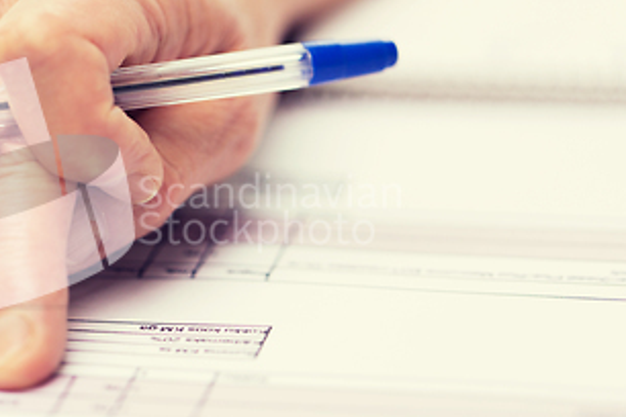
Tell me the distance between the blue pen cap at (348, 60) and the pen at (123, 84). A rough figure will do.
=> 5 cm.
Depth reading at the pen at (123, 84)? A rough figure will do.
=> 26 cm.
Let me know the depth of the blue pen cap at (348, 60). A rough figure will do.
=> 28 cm.
